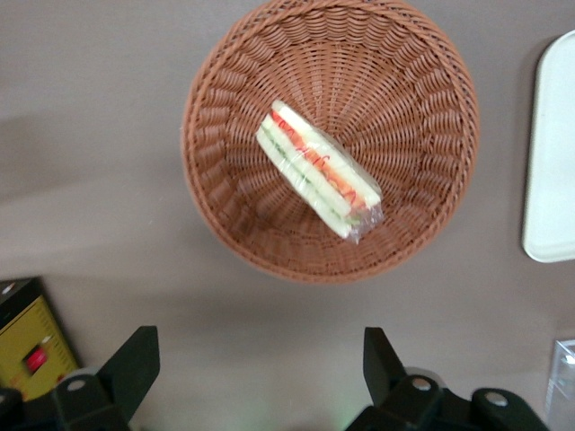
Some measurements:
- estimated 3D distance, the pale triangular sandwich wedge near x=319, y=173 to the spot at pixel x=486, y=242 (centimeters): 26.9
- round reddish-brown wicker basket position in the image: x=423, y=224
